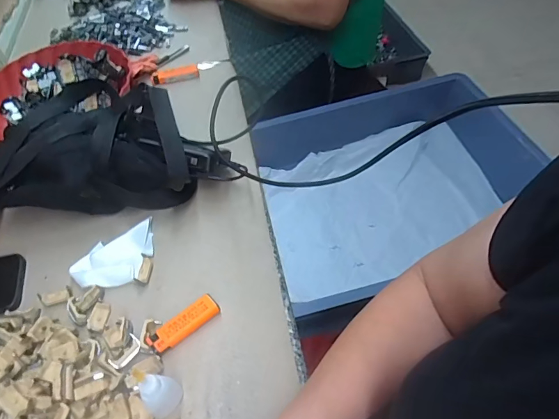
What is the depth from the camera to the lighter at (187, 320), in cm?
41.6
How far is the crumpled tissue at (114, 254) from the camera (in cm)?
46.8
